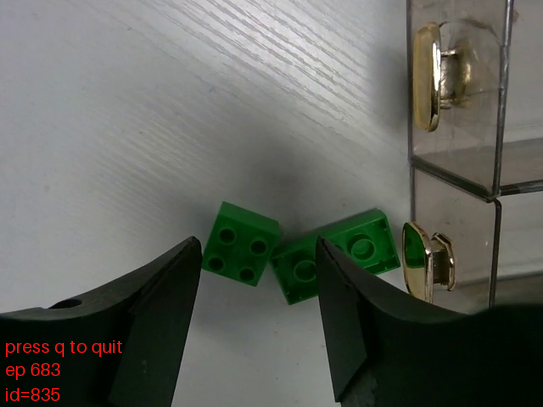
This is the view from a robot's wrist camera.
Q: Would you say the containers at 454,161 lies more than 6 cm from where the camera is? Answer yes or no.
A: yes
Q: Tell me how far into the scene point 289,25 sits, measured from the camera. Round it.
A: 15 cm.
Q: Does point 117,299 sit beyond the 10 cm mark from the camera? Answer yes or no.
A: no
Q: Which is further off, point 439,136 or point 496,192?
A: Point 439,136 is more distant.
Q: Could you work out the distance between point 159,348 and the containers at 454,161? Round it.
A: Best guess: 12 cm.
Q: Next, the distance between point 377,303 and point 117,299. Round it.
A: approx 6 cm
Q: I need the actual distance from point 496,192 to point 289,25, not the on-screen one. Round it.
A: About 11 cm apart.
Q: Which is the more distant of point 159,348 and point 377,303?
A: Point 159,348 is the farther one.
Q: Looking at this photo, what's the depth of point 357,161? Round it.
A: Roughly 17 cm from the viewpoint.
